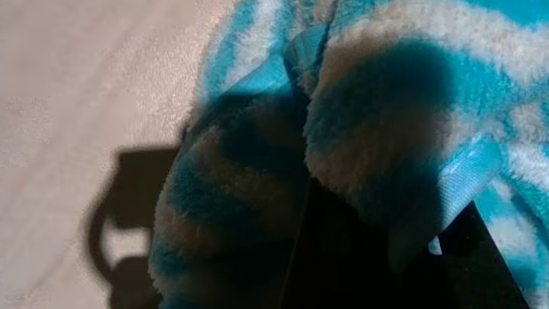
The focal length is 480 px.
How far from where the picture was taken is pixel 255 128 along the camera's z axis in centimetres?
11.0

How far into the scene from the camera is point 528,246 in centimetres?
11.5

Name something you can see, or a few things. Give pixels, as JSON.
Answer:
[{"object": "cloth", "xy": [495, 51]}]

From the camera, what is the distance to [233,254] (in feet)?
0.36

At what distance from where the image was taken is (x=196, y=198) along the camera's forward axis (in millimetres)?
109
